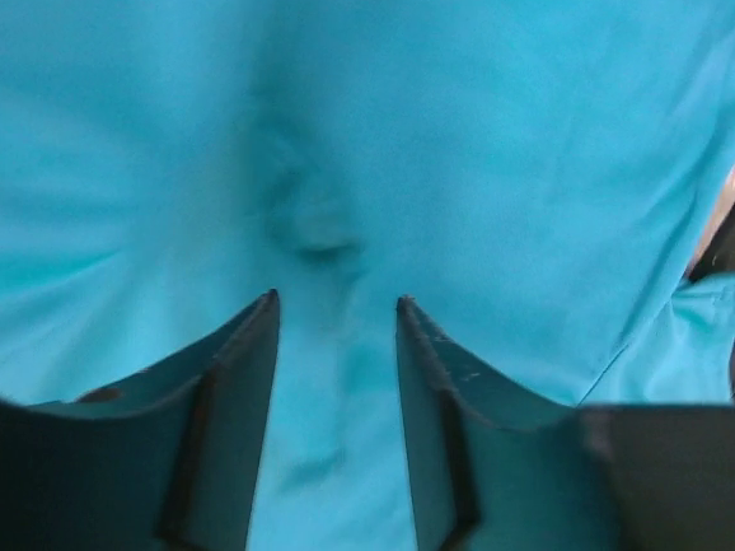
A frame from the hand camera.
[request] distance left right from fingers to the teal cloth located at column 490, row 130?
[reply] About 5.7 cm right, I think.
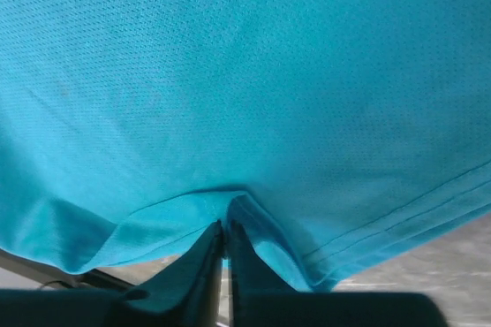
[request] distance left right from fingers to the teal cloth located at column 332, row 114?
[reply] About 3.5 cm right, I think.
